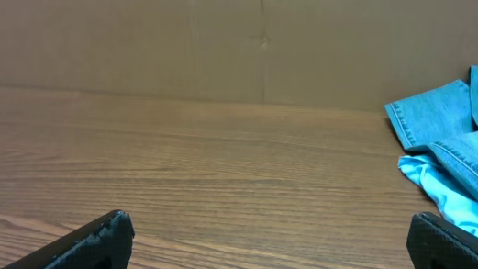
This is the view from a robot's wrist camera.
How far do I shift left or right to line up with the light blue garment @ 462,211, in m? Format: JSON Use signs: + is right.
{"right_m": 0.220}
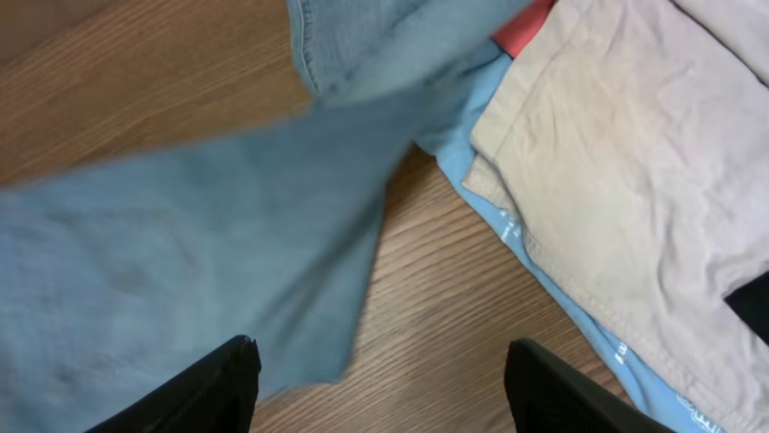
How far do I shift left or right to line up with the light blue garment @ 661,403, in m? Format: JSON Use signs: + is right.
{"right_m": 0.202}
